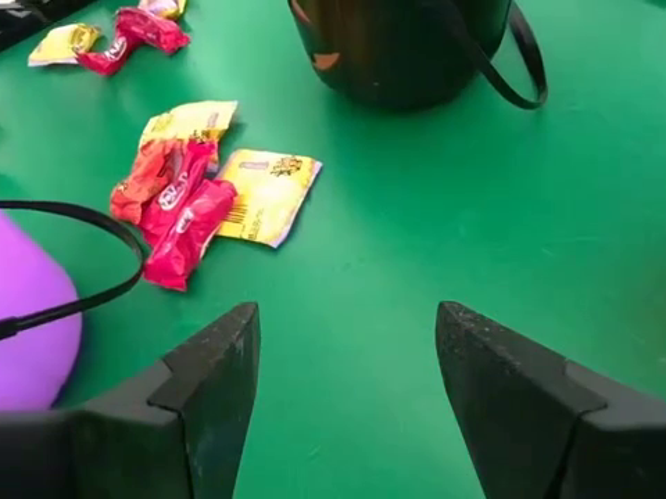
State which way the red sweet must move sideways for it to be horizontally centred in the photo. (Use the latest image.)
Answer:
right
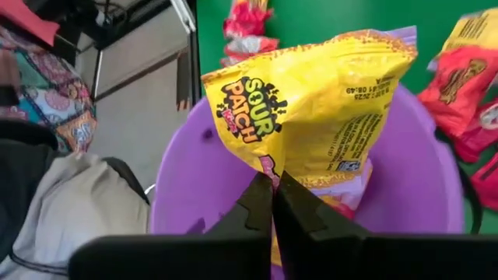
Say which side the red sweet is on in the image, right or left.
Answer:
right
